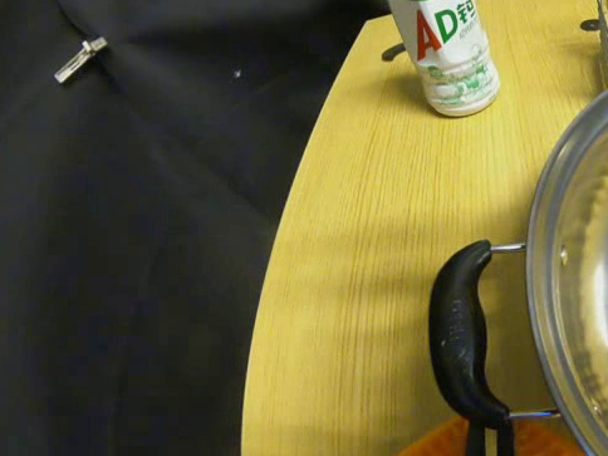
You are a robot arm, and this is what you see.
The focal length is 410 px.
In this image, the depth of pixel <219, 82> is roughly 64.5 cm.
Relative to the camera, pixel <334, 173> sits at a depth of 32.9 cm.
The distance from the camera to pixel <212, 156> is 70.4 cm.
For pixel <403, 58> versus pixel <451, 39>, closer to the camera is pixel <451, 39>.
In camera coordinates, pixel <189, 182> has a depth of 68.4 cm.
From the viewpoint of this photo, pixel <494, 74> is 27.4 cm away.
